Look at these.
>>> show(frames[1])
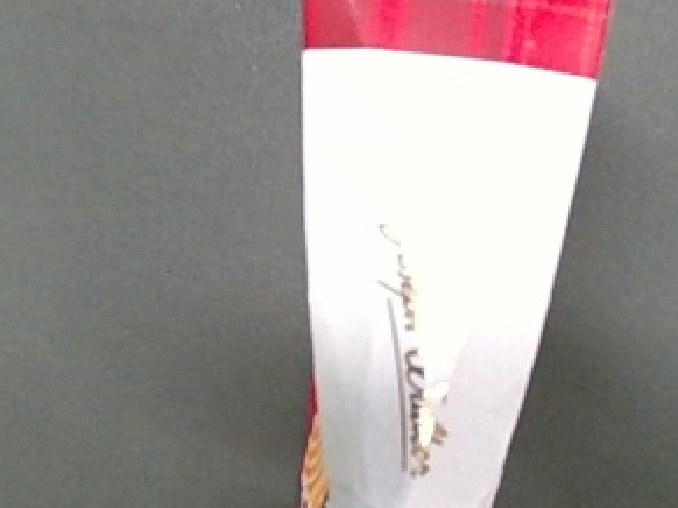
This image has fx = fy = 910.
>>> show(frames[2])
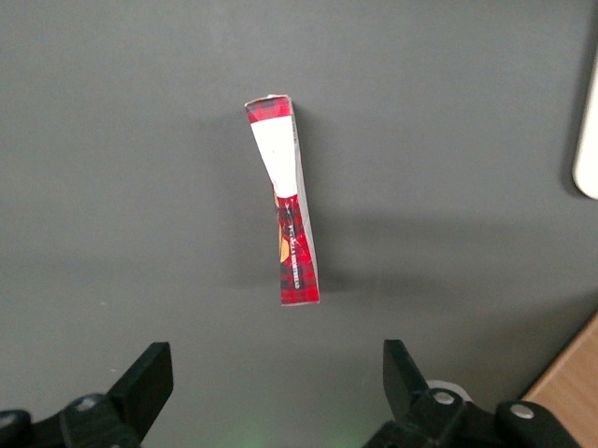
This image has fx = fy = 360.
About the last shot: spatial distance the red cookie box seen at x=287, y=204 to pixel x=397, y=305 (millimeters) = 231
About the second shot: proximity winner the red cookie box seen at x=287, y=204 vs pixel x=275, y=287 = red cookie box seen at x=287, y=204
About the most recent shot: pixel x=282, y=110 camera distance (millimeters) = 347
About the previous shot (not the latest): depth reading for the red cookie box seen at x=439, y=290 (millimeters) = 110
